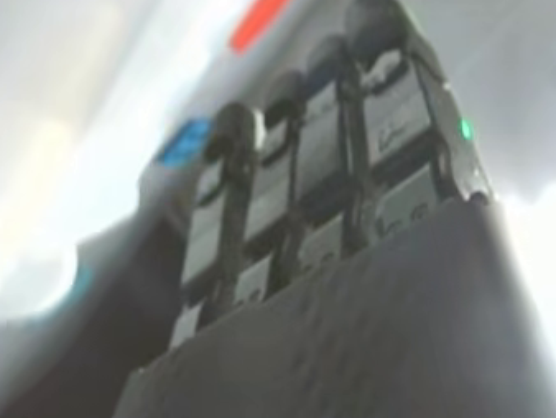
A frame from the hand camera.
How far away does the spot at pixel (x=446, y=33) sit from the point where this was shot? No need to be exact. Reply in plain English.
The spot at pixel (x=446, y=33) is at a depth of 0.49 metres.
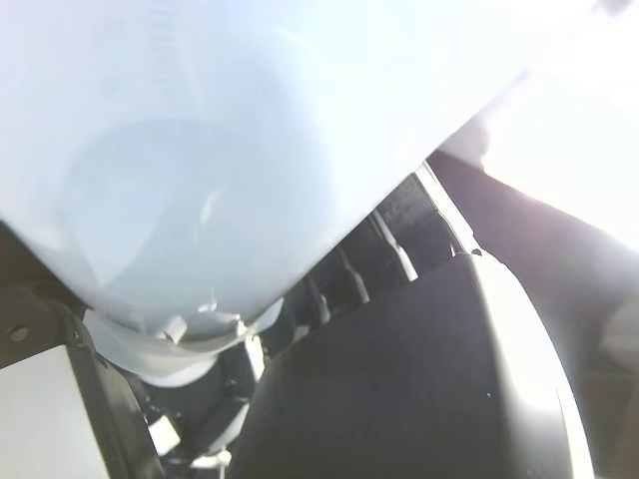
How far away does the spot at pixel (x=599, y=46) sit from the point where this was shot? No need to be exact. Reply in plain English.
The spot at pixel (x=599, y=46) is at a depth of 0.31 metres.
